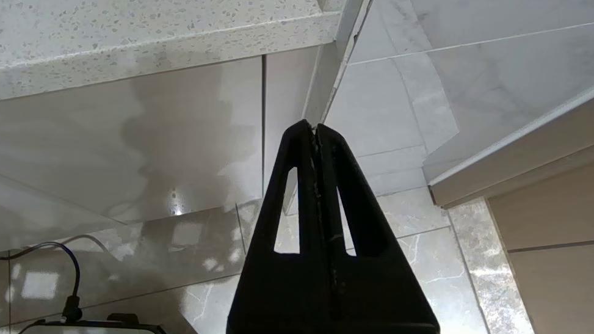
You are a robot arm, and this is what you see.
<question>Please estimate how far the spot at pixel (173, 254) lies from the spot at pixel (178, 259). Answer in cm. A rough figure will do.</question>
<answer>2 cm</answer>
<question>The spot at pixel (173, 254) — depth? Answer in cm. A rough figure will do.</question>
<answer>101 cm</answer>
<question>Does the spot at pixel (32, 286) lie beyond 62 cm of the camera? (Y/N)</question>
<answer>Y</answer>
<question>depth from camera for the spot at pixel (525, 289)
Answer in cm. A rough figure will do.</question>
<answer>116 cm</answer>
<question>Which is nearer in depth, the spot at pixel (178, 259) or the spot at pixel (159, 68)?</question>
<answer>The spot at pixel (159, 68)</answer>
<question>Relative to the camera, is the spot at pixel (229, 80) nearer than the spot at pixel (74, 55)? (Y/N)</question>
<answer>N</answer>
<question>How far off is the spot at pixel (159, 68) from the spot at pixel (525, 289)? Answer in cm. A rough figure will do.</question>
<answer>122 cm</answer>
